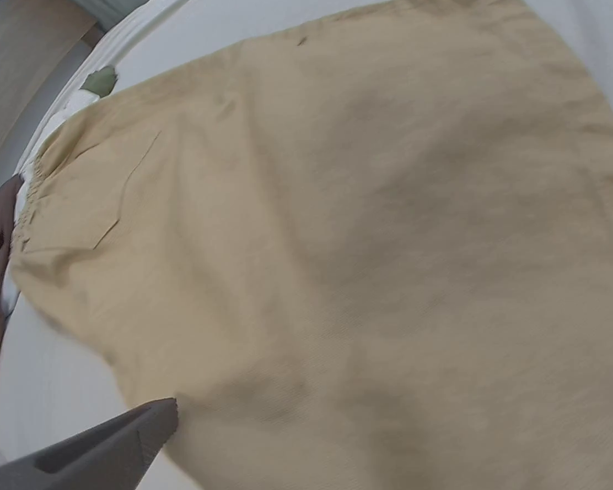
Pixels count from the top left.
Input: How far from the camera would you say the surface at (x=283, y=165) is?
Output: Around 140mm.
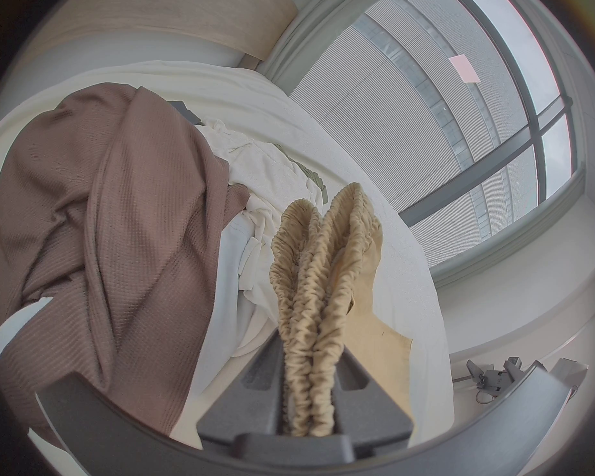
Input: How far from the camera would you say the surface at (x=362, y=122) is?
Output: Around 944mm.
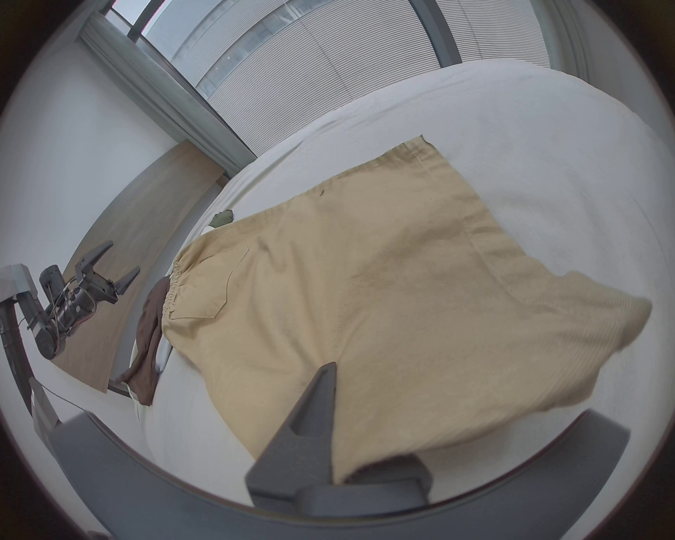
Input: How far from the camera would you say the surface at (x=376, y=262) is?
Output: Around 106mm.
